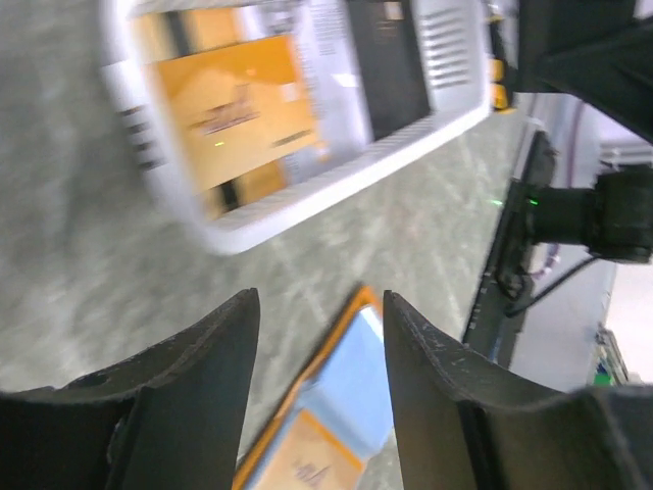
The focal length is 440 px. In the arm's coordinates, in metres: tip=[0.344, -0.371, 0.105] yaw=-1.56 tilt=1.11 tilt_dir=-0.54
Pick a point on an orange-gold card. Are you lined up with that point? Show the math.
Orange-gold card: at (235, 87)
Spot straight below the gripper: (191, 280)
Offset right in the picture ~ 0.009 m
Offset up in the picture ~ 0.089 m
Picture right, in the arm's axes = (cos(yaw), sin(yaw)) = (cos(-1.56), sin(-1.56)) = (0.011, -1.000)
Picture up, in the arm's axes = (-sin(yaw), cos(yaw)) = (1.000, 0.011)
Move = offset right * picture right + offset up * picture up = 0.009 * (0.011, -1.000) + 0.089 * (1.000, 0.011) = (0.089, -0.008) m
Goal = tip + move = (0.344, -0.371) + (0.089, -0.008) = (0.433, -0.379) m
Distance to move = sqrt(0.089**2 + (-0.008)**2) = 0.089 m
Lined up (within 0.02 m)? 0.089 >= 0.02, so no
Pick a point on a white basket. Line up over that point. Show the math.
White basket: at (448, 19)
Spot straight below the gripper: (191, 280)
Offset right in the picture ~ 0.186 m
Offset up in the picture ~ 0.181 m
Picture right, in the arm's axes = (cos(yaw), sin(yaw)) = (cos(-1.56), sin(-1.56)) = (0.011, -1.000)
Picture up, in the arm's axes = (-sin(yaw), cos(yaw)) = (1.000, 0.011)
Move = offset right * picture right + offset up * picture up = 0.186 * (0.011, -1.000) + 0.181 * (1.000, 0.011) = (0.183, -0.184) m
Goal = tip + move = (0.344, -0.371) + (0.183, -0.184) = (0.527, -0.555) m
Distance to move = sqrt(0.183**2 + (-0.184)**2) = 0.260 m
Lined up before the move (within 0.02 m)? 0.260 >= 0.02, so no
